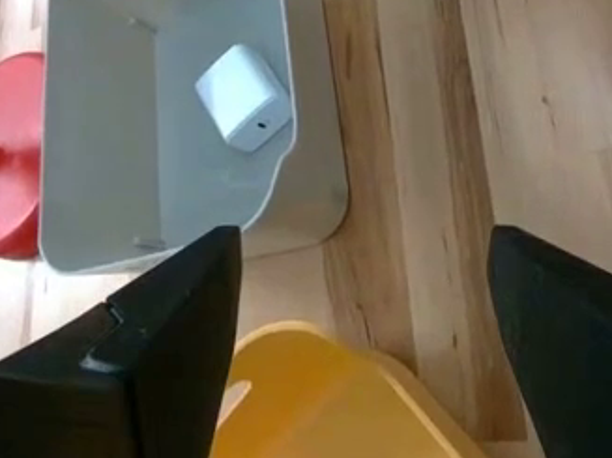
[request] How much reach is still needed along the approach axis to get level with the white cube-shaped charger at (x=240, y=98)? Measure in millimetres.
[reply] 220 mm.
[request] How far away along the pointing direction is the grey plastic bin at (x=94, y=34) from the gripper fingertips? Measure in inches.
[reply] 10.6 in.
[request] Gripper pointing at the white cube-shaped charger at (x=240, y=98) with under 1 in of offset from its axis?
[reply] No.
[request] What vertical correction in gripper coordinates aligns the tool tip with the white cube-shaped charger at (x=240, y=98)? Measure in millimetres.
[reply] Down by 28 mm.
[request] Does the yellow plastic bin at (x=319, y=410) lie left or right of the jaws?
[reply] Left.
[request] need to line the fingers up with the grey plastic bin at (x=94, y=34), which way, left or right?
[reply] Left.
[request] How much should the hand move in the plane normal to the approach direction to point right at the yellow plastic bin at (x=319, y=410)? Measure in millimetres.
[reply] Left by 12 mm, then down by 156 mm.
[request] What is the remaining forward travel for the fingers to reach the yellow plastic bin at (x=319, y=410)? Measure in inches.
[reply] 5.1 in.
